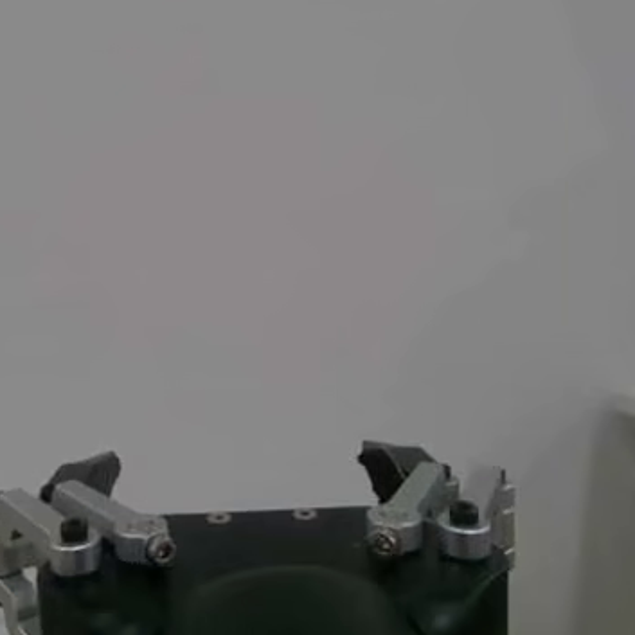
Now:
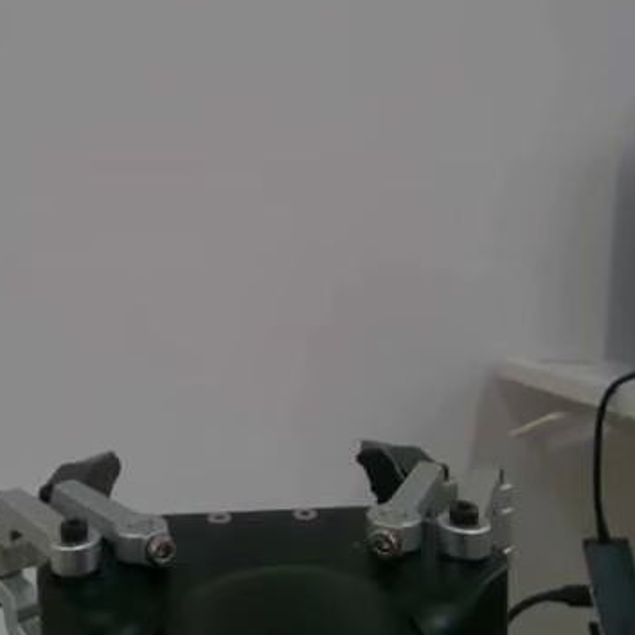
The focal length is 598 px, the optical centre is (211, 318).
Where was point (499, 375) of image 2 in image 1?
[617, 409]
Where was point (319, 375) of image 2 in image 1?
[411, 415]
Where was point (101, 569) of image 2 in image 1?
on the gripper
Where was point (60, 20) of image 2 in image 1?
[120, 53]
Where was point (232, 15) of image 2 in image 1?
[302, 33]
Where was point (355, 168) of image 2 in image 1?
[443, 189]
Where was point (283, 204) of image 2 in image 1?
[364, 232]
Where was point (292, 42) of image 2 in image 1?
[368, 57]
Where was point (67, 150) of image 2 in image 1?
[132, 188]
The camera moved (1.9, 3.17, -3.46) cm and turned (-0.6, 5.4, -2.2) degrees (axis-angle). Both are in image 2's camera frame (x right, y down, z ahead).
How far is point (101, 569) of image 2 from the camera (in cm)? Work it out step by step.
In image 1: it moves with the camera, so can't triangulate
Depth ≈ 14.5 cm
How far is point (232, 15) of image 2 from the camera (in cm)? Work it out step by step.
In image 1: (302, 33)
Lens distortion: small
With the camera's turn undone = (302, 33) rotated by (0.6, -5.4, 2.2) degrees = (256, 31)
Disparity in x = 256 - 232 = 24 px
Pixels from centre = 256 - 211 = 45 px
Depth = (focal length * move right - pixels from centre * move ahead) / disparity = (598 * 1.9 - 45 * (-3.46)) / 24 = (1136.2 - (-155.7)) / 24 = 1291.9 / 24 = 53.8 cm
